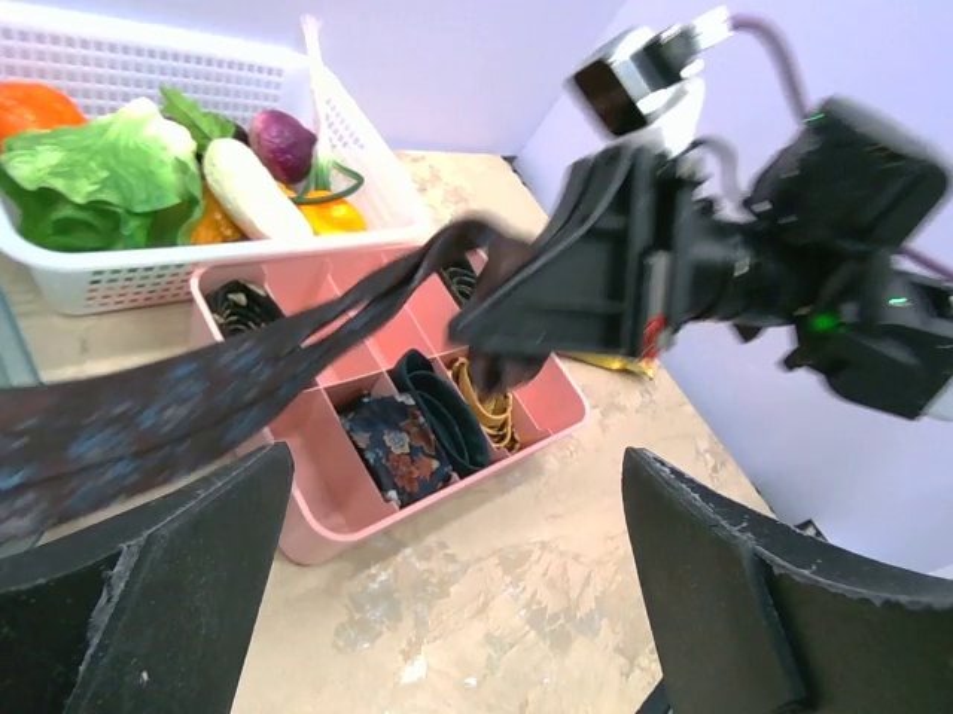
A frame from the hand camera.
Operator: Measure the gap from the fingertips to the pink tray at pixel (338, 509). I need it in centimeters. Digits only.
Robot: 33.6
